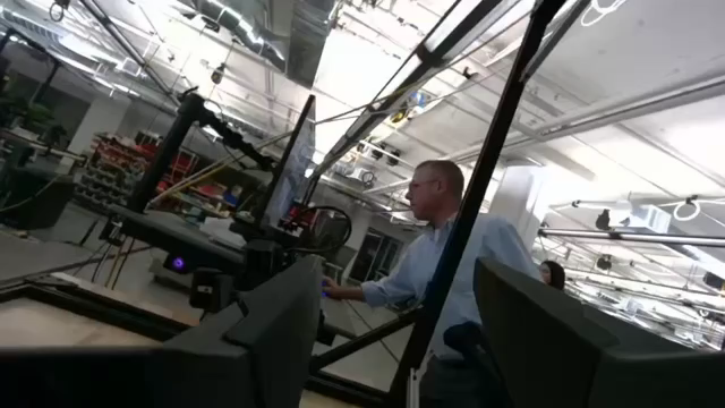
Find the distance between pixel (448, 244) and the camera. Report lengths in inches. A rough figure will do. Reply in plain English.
The depth of pixel (448, 244) is 33 in.
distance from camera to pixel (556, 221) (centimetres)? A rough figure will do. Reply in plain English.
Seen from the camera, pixel (556, 221) lies at a depth of 512 cm.
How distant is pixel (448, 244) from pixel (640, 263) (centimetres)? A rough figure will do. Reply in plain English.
A string stretched from pixel (640, 263) to pixel (448, 244) would measure 549 cm.
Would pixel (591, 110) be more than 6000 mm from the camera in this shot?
No.
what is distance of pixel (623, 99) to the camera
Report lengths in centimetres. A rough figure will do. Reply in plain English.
Relative to the camera, pixel (623, 99) sits at a depth of 294 cm.
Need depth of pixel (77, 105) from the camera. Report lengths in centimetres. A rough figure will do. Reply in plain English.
From the lens, pixel (77, 105) is about 480 cm away.
